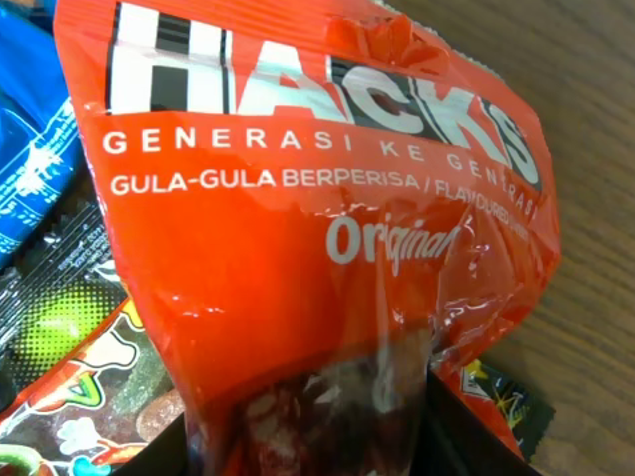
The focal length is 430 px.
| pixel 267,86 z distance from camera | 68 mm |
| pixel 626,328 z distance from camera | 139 mm |
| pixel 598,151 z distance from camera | 137 mm |
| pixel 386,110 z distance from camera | 75 mm |
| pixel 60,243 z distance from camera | 100 mm |
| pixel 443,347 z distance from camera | 87 mm |
